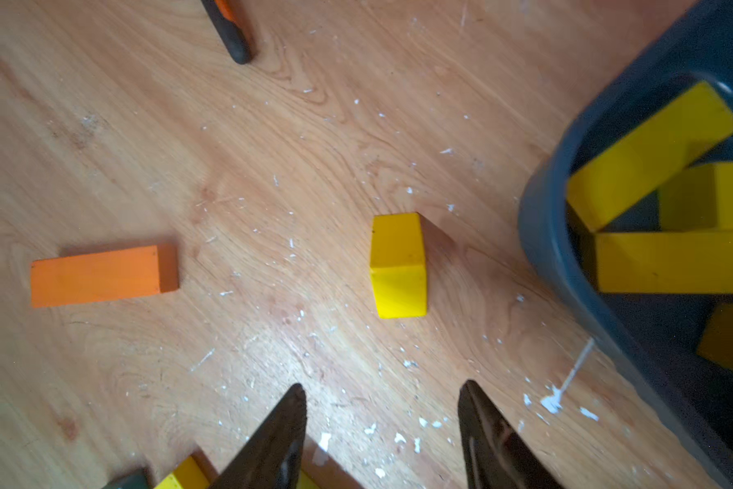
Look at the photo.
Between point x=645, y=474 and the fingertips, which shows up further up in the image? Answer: The fingertips
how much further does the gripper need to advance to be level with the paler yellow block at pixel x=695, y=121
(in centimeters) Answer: 8.7 cm
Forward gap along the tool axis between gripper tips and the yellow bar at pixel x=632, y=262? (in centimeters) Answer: 5.8 cm
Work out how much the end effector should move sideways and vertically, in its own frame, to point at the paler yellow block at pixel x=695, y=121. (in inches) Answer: 6.1 in to the right / 3.0 in up
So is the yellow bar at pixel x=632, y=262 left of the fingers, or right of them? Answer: Right
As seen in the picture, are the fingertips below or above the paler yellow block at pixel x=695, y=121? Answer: Below
